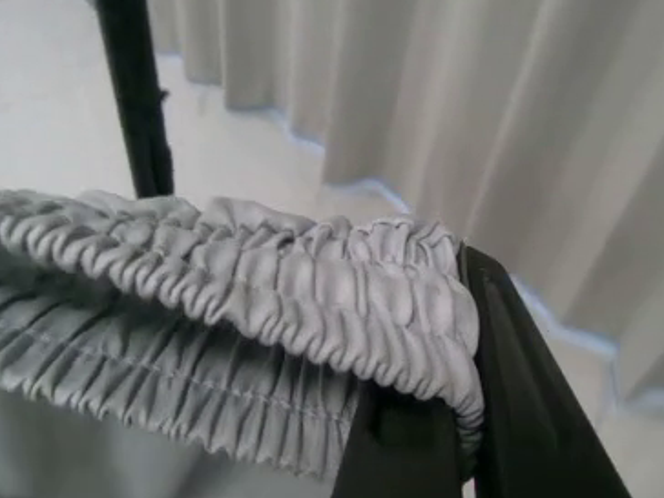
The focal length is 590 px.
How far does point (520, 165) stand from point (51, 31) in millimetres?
1425

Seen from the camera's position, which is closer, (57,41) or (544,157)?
(544,157)

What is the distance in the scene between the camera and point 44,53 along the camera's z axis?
5.665ft

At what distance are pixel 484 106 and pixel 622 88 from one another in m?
0.276

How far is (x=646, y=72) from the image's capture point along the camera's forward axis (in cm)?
87.6

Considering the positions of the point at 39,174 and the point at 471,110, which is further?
the point at 39,174

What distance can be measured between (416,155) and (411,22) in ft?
0.919

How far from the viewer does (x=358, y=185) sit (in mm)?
1468

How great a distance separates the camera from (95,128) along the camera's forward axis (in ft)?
5.026

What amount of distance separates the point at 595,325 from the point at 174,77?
1.276 meters

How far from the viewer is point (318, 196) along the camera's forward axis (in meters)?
1.441

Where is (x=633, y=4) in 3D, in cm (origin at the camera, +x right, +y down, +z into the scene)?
(45.1, -36.6, 85.1)

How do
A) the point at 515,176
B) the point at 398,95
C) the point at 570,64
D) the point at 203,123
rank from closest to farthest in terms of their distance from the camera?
the point at 570,64
the point at 515,176
the point at 398,95
the point at 203,123

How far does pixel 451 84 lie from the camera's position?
115.6cm

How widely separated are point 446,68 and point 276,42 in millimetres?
529

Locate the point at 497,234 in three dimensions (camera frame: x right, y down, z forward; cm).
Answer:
(34.4, -3.1, 120.2)

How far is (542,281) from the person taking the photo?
121.3 centimetres

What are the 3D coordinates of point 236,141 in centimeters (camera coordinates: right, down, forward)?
(-23.8, -27.2, 154.9)

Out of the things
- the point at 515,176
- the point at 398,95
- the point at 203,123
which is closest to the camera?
the point at 515,176

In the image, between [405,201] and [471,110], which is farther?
[405,201]

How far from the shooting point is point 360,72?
1.283 meters

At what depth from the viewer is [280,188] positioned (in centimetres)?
144.9

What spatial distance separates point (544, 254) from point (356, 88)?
541mm
